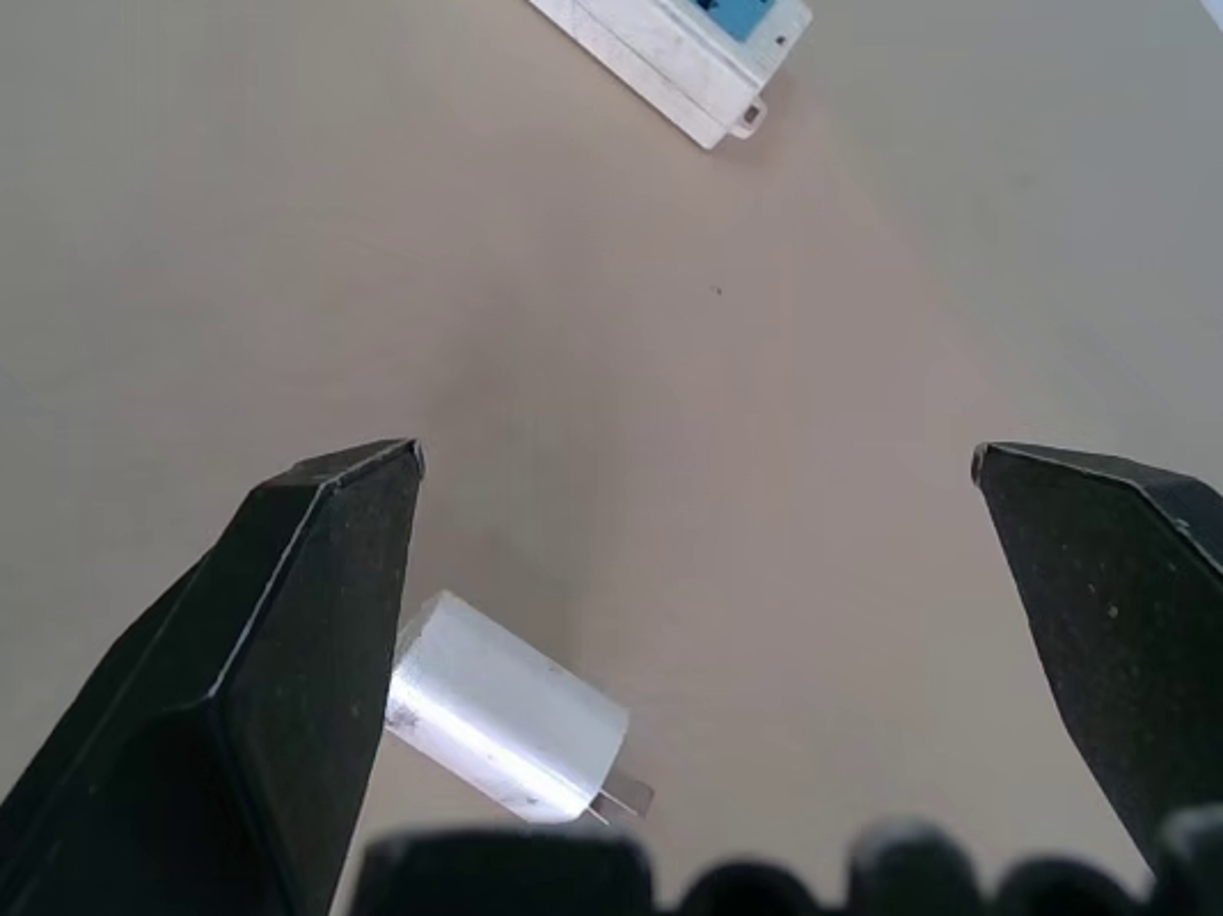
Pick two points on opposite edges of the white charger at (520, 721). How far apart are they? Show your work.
True size ~ 2.7 cm
Edge pixels: (477, 787), (557, 665)
Size in the image = sqrt((557 - 477)**2 + (787 - 665)**2) = 146 px
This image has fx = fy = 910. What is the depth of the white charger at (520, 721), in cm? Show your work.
Distance from the camera = focal length * true size / size in the image = 910 * 2.7 / 146 = 16.8 cm
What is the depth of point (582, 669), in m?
0.204
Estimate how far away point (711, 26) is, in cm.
24.7
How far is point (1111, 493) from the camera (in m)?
0.077
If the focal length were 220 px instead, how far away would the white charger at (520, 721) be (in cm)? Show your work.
Distance from the camera = focal length * true size / size in the image = 220 * 2.7 / 146 = 4.1 cm
